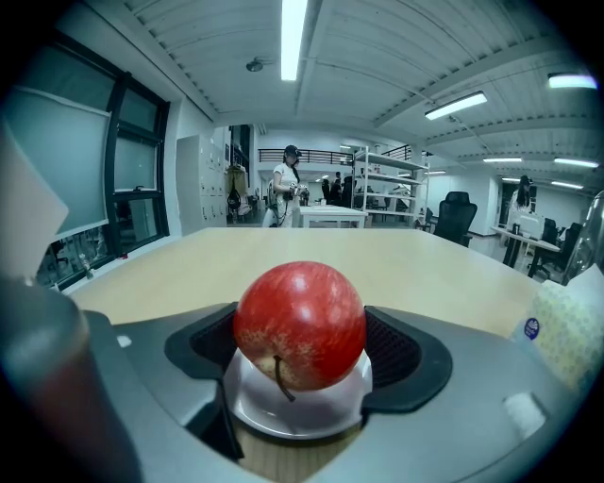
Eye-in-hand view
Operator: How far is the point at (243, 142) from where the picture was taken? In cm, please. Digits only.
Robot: 483.8
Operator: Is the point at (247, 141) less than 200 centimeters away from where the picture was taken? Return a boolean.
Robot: false
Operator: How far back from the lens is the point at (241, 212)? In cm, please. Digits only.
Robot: 329.1
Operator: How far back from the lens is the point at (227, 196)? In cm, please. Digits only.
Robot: 309.3
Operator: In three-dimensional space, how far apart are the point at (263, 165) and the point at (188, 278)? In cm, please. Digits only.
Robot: 598.9
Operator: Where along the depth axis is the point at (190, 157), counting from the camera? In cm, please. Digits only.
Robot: 148.3
